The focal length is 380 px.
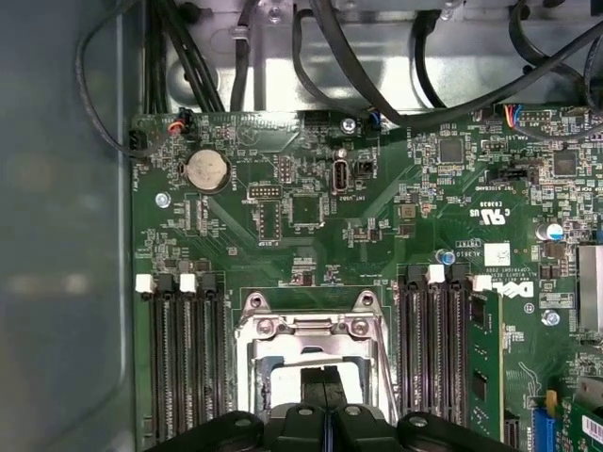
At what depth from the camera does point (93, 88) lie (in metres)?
0.161

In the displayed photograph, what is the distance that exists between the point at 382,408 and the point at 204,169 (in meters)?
0.148

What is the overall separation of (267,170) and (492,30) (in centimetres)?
14.6

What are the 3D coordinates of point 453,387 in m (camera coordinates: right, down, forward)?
(0.076, 0.078, 0.184)

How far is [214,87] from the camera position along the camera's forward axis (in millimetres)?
201

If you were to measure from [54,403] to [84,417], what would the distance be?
23 mm

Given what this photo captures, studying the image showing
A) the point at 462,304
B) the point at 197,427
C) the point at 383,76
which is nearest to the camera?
the point at 197,427

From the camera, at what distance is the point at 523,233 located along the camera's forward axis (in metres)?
0.188

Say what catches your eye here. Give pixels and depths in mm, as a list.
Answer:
- silver cover [311, 330]: 183 mm

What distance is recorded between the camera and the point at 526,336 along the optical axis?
0.615 ft

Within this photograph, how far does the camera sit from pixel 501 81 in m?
0.202

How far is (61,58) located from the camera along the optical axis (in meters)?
0.140

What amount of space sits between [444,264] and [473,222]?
0.027 meters

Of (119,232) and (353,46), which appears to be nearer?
(119,232)

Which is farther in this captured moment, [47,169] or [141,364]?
[141,364]

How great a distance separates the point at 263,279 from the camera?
0.619 feet

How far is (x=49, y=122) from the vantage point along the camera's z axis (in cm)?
13.3

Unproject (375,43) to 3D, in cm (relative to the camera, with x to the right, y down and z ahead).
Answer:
(4.1, -10.2, 20.3)
